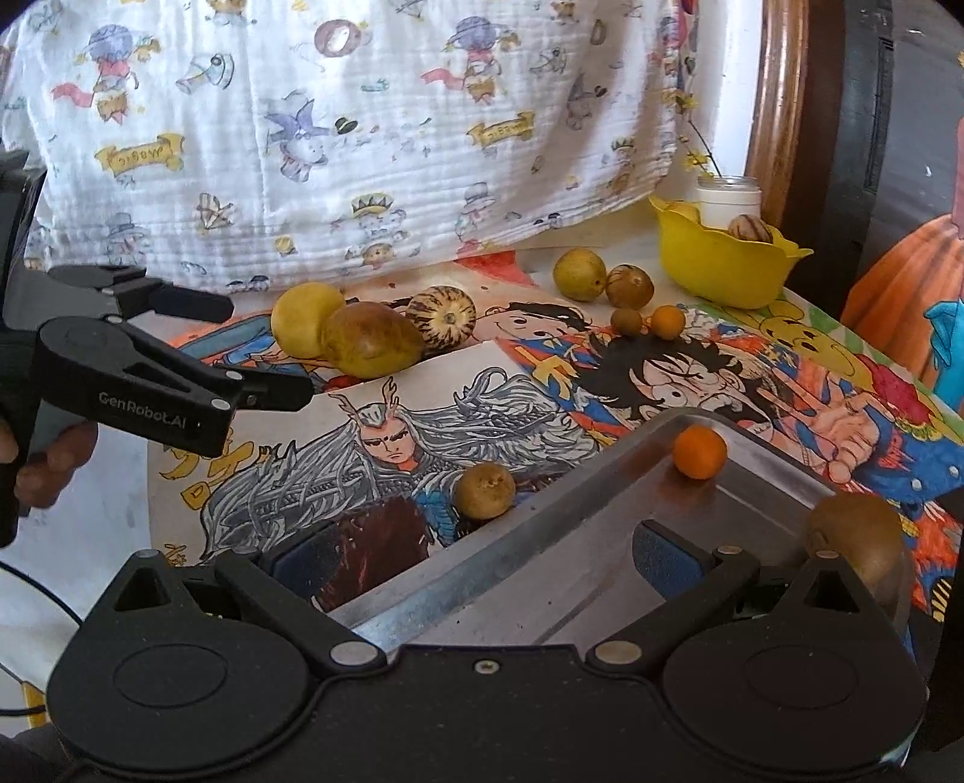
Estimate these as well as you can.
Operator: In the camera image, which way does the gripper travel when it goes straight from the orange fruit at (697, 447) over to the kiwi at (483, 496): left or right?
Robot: Left.
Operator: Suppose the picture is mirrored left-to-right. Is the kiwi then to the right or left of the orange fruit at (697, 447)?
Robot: Right.
